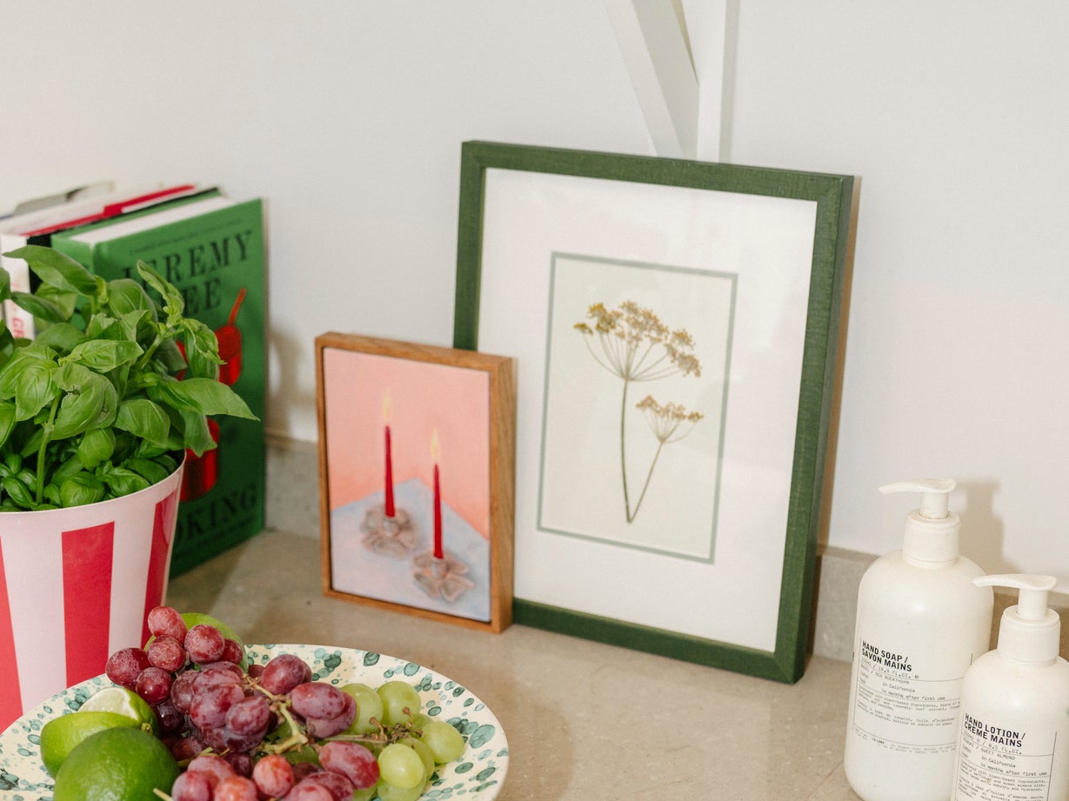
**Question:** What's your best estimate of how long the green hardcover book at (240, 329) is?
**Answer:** 0.24 m

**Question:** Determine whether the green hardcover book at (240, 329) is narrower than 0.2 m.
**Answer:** yes

